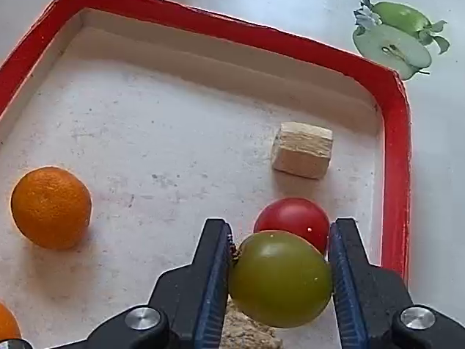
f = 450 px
Measured across, the beige block at <302, 148> comes to 3 centimetres.
The Euclidean distance from the beige block at <302, 148> to the green tomato at <282, 281> measures 11 centimetres.
Looking at the green tomato at <282, 281> and the beige block at <302, 148>, what sits nearer the lens is the green tomato.
